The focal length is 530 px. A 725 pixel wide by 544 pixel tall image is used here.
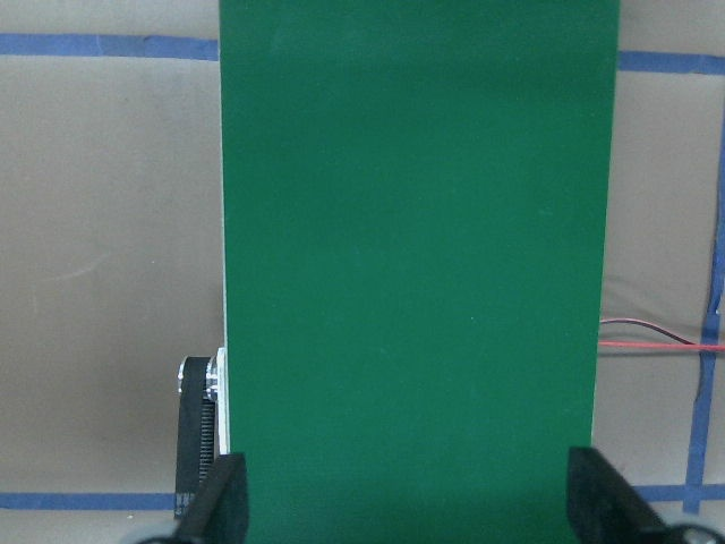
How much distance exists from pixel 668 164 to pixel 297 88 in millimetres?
201

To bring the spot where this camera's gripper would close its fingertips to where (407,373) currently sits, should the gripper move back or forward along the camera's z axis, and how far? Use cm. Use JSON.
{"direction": "forward", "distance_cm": 5.0}

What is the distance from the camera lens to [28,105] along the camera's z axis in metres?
0.260

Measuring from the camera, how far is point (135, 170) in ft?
0.873

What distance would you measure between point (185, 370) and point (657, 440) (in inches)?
10.11

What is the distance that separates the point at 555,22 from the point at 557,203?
0.066m

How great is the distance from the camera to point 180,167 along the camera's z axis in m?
0.267

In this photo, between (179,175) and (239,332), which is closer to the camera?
(239,332)

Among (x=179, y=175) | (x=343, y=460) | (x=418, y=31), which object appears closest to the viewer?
(x=418, y=31)

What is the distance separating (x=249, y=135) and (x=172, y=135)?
0.089 metres

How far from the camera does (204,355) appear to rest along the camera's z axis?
0.280 m

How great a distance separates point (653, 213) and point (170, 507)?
12.02 inches

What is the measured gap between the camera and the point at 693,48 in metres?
0.267

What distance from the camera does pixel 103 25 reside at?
25.7 centimetres

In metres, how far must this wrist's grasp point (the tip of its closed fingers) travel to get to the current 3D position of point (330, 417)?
0.057

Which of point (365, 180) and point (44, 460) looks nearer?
point (365, 180)

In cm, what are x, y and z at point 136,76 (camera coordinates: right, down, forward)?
(-11.3, -9.7, 26.0)

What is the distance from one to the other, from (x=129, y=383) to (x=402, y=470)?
15.6 cm

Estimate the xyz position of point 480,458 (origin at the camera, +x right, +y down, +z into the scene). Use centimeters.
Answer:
(4.8, 7.6, 21.6)

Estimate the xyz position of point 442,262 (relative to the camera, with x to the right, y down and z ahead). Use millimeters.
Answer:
(30, -4, 204)

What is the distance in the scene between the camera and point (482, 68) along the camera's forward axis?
19.6cm

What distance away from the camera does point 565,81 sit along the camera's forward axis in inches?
7.72

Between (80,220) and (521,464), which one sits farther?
(80,220)

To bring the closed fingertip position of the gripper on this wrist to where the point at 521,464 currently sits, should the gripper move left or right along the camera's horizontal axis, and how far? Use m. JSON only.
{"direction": "right", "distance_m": 0.053}

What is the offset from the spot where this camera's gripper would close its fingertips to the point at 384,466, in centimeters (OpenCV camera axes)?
(-0.4, 2.2, 5.5)

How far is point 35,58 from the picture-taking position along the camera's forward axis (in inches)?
10.14

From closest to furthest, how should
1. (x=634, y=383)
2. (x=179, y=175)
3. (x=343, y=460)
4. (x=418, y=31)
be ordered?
1. (x=418, y=31)
2. (x=343, y=460)
3. (x=179, y=175)
4. (x=634, y=383)
